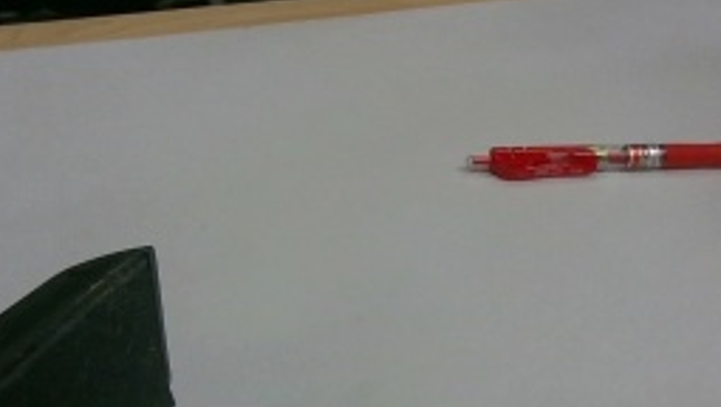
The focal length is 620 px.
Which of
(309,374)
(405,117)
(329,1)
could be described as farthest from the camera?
(329,1)

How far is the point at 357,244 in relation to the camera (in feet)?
0.80

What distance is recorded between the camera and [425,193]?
0.27m

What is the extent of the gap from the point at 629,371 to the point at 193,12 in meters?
0.41

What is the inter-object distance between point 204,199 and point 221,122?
0.06 meters

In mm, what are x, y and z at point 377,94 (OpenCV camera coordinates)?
(10, -59, 344)

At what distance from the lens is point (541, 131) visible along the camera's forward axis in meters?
0.32

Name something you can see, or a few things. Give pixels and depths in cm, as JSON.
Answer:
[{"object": "pen", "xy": [612, 159], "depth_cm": 28.4}]

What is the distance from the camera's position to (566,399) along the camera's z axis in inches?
7.30

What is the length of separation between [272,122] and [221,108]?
0.03m

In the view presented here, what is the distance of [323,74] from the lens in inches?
14.31

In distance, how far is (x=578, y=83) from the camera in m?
0.36

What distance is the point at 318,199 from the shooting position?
268 mm

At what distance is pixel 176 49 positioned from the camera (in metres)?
0.39

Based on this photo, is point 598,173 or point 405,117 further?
point 405,117

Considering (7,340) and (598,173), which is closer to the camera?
(7,340)

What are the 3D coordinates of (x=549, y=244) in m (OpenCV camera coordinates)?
(0.078, 0.017, 0.245)

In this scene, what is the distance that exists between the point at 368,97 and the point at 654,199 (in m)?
0.16
